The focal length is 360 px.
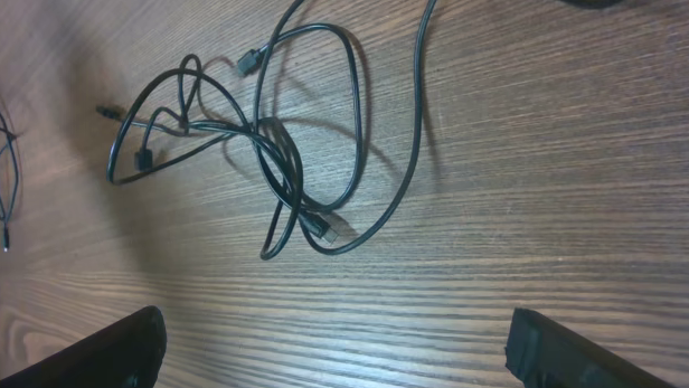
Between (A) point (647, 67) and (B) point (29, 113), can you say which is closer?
(A) point (647, 67)

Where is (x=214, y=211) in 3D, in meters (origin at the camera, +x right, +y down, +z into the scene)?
(-0.103, 0.014, 0.285)

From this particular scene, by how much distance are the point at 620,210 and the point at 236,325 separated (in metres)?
0.261

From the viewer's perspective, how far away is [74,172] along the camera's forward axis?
1.357 ft

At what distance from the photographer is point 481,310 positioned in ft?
0.596

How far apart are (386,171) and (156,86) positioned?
216 mm

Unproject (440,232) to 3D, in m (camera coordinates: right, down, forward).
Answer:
(0.050, 0.020, 0.188)

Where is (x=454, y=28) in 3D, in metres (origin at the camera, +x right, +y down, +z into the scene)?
(0.053, -0.079, 0.172)

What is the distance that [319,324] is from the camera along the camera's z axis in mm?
240

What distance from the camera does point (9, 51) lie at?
47.5 cm

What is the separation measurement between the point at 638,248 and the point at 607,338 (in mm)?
41

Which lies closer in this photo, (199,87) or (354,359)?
(354,359)

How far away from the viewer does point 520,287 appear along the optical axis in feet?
0.559

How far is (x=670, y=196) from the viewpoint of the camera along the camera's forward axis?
5.43 inches

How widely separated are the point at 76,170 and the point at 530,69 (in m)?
0.463

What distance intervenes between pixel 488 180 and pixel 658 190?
6.3 cm

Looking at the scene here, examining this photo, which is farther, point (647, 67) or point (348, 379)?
point (348, 379)

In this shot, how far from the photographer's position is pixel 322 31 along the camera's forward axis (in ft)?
0.697

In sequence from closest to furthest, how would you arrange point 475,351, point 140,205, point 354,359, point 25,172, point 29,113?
point 475,351 < point 354,359 < point 140,205 < point 29,113 < point 25,172

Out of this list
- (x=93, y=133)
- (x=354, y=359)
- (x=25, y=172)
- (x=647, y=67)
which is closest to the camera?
(x=647, y=67)

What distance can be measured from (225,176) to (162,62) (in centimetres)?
11.7

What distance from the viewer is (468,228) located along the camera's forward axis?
180 mm

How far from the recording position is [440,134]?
0.598 ft
